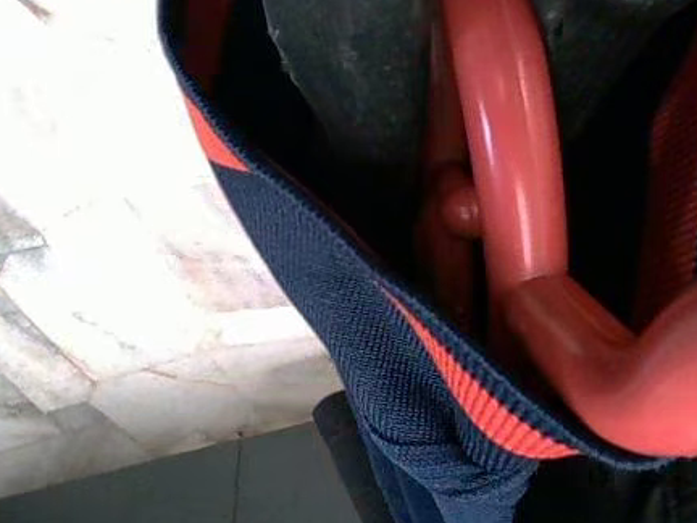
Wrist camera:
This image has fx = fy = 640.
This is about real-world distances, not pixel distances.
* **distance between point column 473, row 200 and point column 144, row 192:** 93 cm
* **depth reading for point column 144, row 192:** 94 cm
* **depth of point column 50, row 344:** 114 cm
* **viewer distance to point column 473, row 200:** 7 cm
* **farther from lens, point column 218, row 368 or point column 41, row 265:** point column 218, row 368
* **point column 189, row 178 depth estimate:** 92 cm
